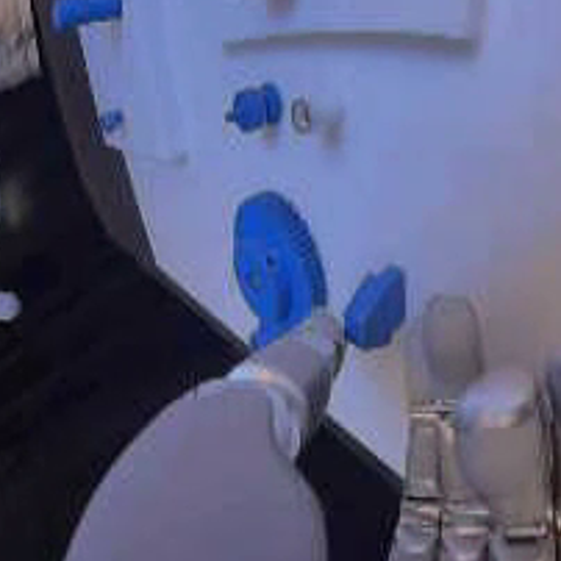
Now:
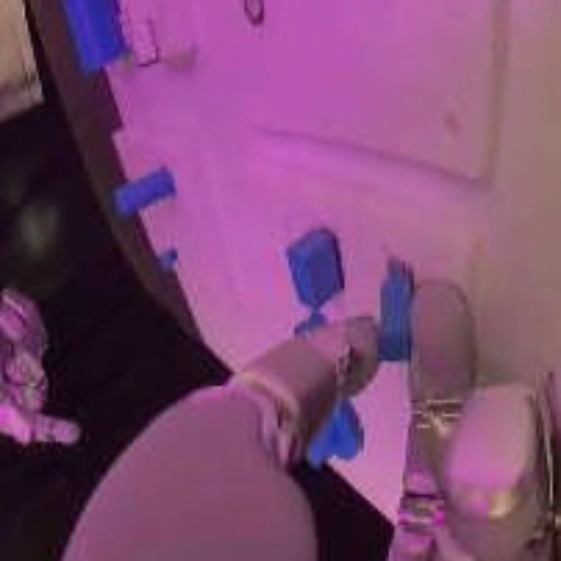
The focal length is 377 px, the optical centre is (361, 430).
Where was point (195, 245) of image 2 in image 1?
[141, 90]
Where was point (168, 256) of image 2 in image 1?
[112, 121]
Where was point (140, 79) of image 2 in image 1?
out of view
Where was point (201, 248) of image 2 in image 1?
[146, 90]
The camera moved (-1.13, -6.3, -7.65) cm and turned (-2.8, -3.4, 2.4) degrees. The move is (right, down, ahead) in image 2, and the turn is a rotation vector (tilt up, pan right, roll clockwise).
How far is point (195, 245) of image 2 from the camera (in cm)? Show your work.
In image 1: (141, 90)
Lens distortion: too large to triangulate
Depth by eye ~ 24.9 cm
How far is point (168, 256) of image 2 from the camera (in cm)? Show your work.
In image 1: (112, 121)
Lens distortion: too large to triangulate
Depth by eye ~ 27.4 cm
